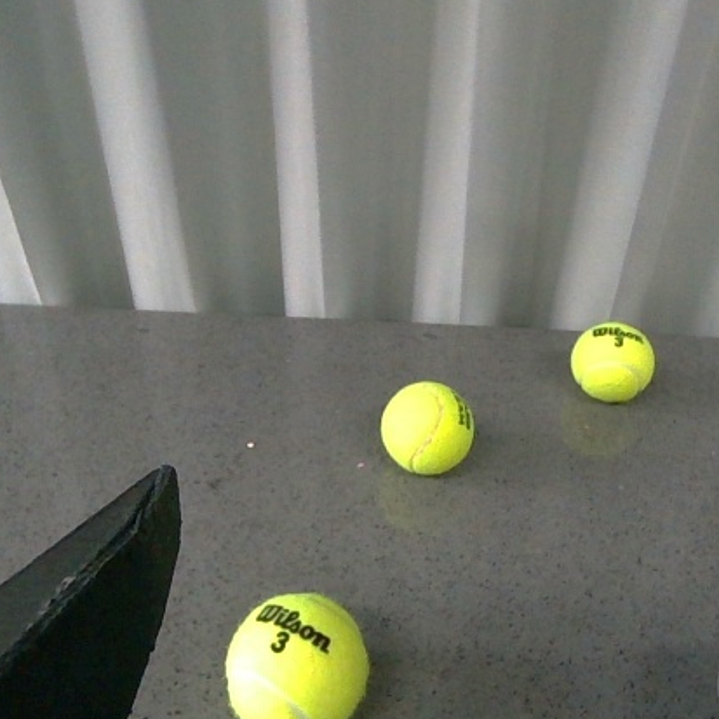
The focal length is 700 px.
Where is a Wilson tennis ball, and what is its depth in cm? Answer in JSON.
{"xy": [613, 354], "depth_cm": 57.4}
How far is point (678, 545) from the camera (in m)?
0.464
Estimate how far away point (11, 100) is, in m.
0.605
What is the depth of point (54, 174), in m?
0.659
